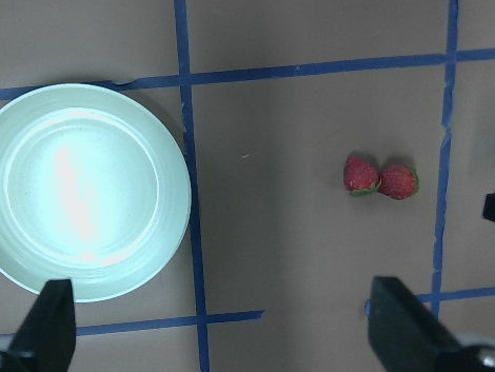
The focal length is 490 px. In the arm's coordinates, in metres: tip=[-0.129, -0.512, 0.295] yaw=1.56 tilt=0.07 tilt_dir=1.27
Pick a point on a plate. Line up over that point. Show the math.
Plate: pixel (77, 188)
Spot straight below the gripper: (184, 141)
Error right in the picture ≈ -0.098 m
Error up in the picture ≈ -0.039 m
Picture right, in the arm's axes = (cos(yaw), sin(yaw)) = (cos(1.56), sin(1.56)) = (0.011, 1.000)
Picture up, in the arm's axes = (-sin(yaw), cos(yaw)) = (-1.000, 0.011)
Move = error right × picture right + error up × picture up = -0.098 × (0.011, 1.000) + (-0.039) × (-1.000, 0.011) = (0.038, -0.098) m
Goal = tip + move = (-0.129, -0.512) + (0.038, -0.098) = (-0.091, -0.610) m
Distance to move = √(0.038² + (-0.098)²) = 0.105 m
Lined up already (within 0.02 m)? 0.105 ≥ 0.02, so no
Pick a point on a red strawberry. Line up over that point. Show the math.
Red strawberry: pixel (360, 175)
Spot straight below the gripper: (184, 141)
Error right in the picture ≈ 0.155 m
Error up in the picture ≈ -0.029 m
Picture right, in the arm's axes = (cos(yaw), sin(yaw)) = (cos(1.56), sin(1.56)) = (0.011, 1.000)
Picture up, in the arm's axes = (-sin(yaw), cos(yaw)) = (-1.000, 0.011)
Move = error right × picture right + error up × picture up = 0.155 × (0.011, 1.000) + (-0.029) × (-1.000, 0.011) = (0.031, 0.155) m
Goal = tip + move = (-0.129, -0.512) + (0.031, 0.155) = (-0.098, -0.357) m
Distance to move = √(0.031² + 0.155²) = 0.158 m
Lined up already (within 0.02 m)? 0.158 ≥ 0.02, so no
